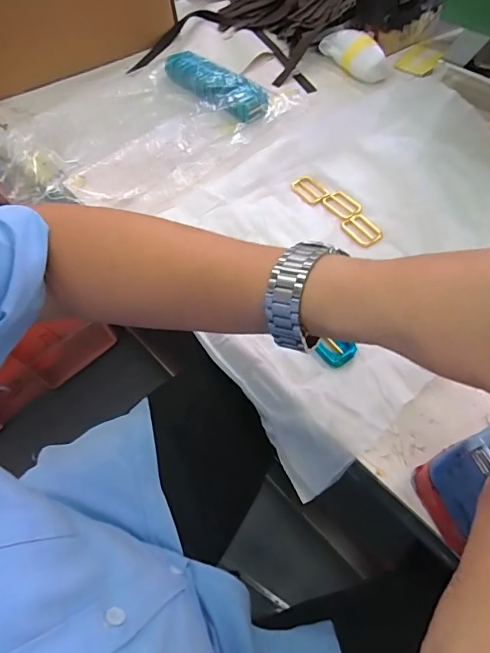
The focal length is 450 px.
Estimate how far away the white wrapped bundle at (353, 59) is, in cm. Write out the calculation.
Opposite edges: (328, 34), (384, 79)
True span: about 10.8 cm
Span in pixels = sqrt((384 - 328)^2 + (79 - 34)^2) = 72 px
Distance = focal length * true span / span in pixels = 450 * 10.8 / 72 = 67.5 cm
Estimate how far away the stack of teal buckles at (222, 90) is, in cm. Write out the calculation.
Opposite edges: (167, 57), (266, 112)
True span: about 16.3 cm
Span in pixels = sqrt((266 - 167)^2 + (112 - 57)^2) = 113 px
Distance = focal length * true span / span in pixels = 450 * 16.3 / 113 = 64.9 cm
